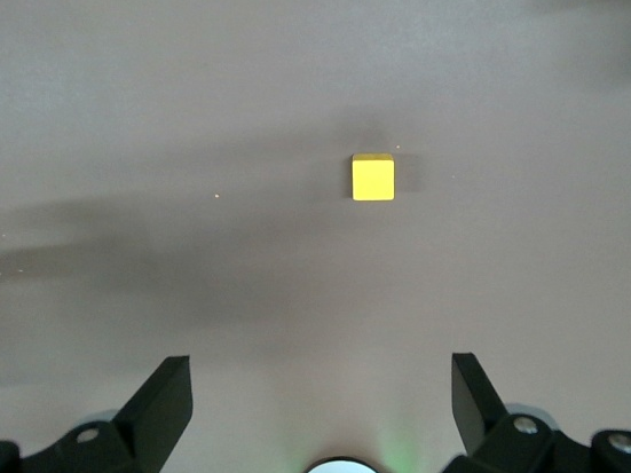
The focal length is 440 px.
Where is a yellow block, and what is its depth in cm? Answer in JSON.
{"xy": [372, 170], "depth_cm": 53.2}
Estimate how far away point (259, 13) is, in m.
0.529
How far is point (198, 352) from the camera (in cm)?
66.3
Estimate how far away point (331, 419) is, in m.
0.690
